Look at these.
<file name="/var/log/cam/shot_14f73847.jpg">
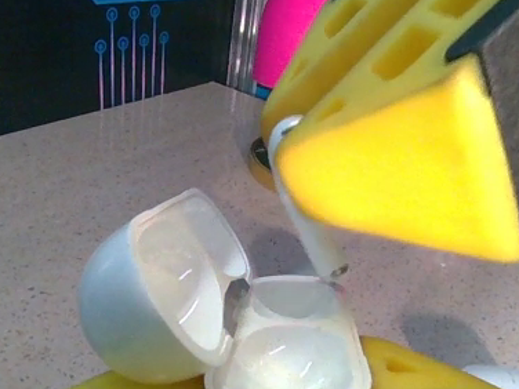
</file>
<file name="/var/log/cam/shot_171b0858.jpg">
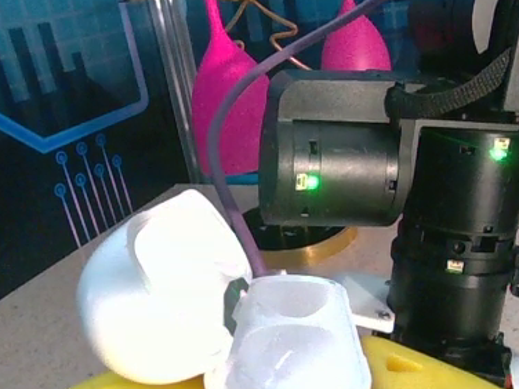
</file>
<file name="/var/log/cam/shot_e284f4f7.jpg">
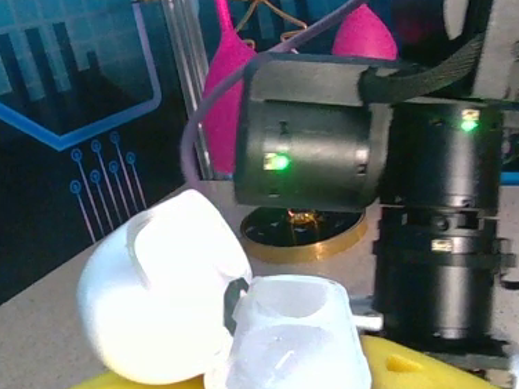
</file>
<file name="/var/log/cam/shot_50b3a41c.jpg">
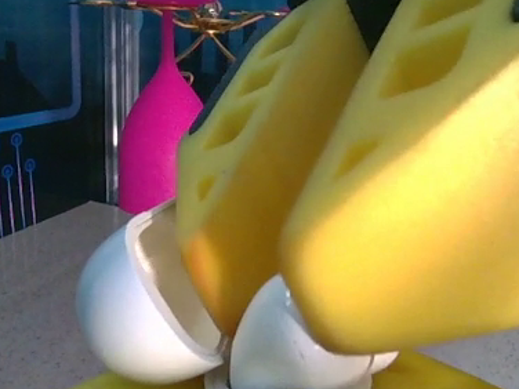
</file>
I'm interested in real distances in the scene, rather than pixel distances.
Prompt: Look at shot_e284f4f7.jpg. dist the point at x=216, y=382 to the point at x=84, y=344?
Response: Taking depth into account, the point at x=216, y=382 and the point at x=84, y=344 are 20.1 inches apart.

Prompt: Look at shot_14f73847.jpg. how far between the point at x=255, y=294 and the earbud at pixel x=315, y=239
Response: The direct distance between the point at x=255, y=294 and the earbud at pixel x=315, y=239 works out to 0.7 inches.

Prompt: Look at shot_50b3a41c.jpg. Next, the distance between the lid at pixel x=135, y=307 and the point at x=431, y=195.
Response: Taking depth into account, the lid at pixel x=135, y=307 and the point at x=431, y=195 are 1.3 inches apart.

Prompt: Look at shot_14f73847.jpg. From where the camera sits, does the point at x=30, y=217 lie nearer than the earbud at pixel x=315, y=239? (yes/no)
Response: no

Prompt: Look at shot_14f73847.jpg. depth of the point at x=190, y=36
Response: In camera coordinates, the point at x=190, y=36 has a depth of 32.1 inches.

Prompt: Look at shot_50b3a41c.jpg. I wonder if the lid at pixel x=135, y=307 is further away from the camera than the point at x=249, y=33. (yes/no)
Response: no

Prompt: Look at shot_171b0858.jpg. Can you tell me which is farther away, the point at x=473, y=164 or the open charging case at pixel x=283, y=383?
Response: Comparing the open charging case at pixel x=283, y=383 and the point at x=473, y=164, the more distant object is the point at x=473, y=164.

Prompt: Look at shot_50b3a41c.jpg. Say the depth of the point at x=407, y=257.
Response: Looking through the camera, the point at x=407, y=257 is about 2.0 inches away.

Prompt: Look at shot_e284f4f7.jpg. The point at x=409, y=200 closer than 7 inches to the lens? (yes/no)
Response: no

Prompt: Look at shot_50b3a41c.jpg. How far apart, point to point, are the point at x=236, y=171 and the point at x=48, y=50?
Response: Between the point at x=236, y=171 and the point at x=48, y=50, the distance is 29.3 inches.

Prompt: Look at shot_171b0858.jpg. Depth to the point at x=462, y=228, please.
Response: The distance from the camera to the point at x=462, y=228 is 9.3 inches.

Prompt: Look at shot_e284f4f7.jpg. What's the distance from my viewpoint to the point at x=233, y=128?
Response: Looking through the camera, the point at x=233, y=128 is about 18.1 inches away.

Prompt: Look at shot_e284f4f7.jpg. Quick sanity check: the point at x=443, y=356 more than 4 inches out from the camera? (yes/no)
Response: yes

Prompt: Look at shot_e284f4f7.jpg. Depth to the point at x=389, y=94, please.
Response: The distance from the camera to the point at x=389, y=94 is 8.7 inches.

